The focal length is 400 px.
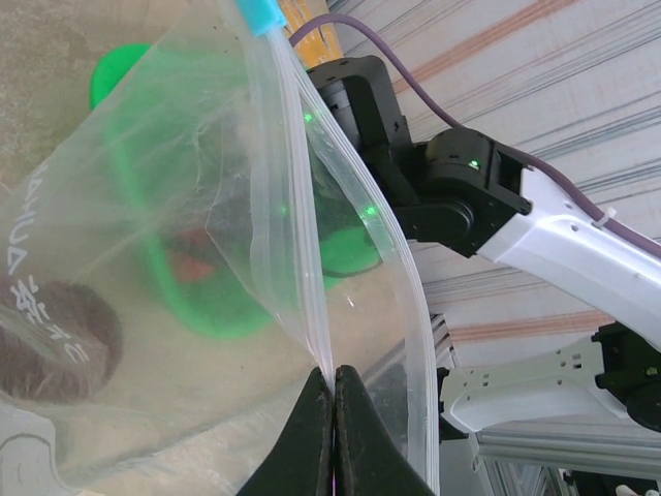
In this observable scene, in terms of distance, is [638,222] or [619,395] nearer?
[619,395]

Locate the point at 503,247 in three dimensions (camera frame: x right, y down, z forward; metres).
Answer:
(0.124, 0.001, 0.282)

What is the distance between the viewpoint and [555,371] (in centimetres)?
42.9

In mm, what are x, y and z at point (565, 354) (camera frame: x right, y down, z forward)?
(259, 118, 432)

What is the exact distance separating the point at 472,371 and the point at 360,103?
39.7 centimetres

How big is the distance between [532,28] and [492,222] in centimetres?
56.2

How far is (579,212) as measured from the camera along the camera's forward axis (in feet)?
0.89

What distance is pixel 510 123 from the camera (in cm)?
70.5

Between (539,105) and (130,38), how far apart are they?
2.041ft

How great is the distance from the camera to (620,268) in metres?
0.27

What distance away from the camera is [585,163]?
653mm

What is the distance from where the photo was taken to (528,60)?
0.67 m

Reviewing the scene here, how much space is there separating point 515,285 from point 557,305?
0.249ft

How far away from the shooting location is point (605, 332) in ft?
1.32

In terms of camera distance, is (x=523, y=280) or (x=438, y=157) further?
(x=523, y=280)

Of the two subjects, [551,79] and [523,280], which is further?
[523,280]

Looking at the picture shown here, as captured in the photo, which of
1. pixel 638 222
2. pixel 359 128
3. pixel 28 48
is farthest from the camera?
pixel 638 222

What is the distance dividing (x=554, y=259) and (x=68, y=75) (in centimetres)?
45.4

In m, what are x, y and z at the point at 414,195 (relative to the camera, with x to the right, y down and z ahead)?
(0.061, -0.034, 0.278)

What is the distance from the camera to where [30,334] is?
0.27m

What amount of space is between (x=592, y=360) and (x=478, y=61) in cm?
54.2

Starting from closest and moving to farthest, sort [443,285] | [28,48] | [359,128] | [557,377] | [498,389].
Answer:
[359,128], [28,48], [557,377], [498,389], [443,285]

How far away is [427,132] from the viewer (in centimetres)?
79.5
